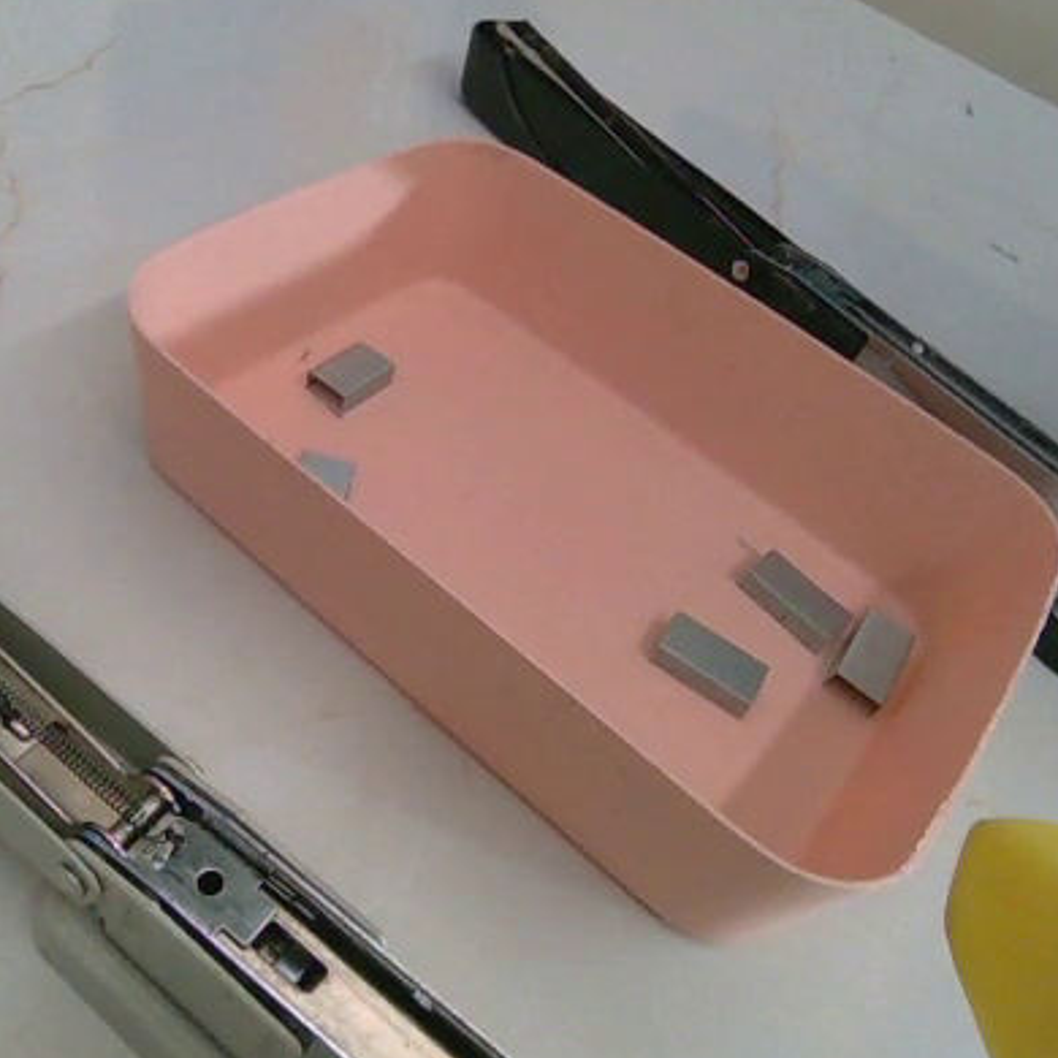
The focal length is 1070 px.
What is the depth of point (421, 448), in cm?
26.2
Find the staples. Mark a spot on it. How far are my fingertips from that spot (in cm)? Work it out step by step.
Where the fingertips would meet: pixel (429, 878), depth ≈ 9.4 cm
Staples: pixel (712, 660), depth ≈ 23.0 cm
Forward = object depth − fingertip depth = 23.0 − 9.4 = 13.6 cm
Right of the fingertips ≈ 6.3 cm
Down from the fingertips ≈ 0.4 cm
Distance = √(forward² + right² + down²) = √(13.6² + 6.3² + 0.4²) = 15.0 cm
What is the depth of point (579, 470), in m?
0.27
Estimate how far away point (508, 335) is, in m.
0.30
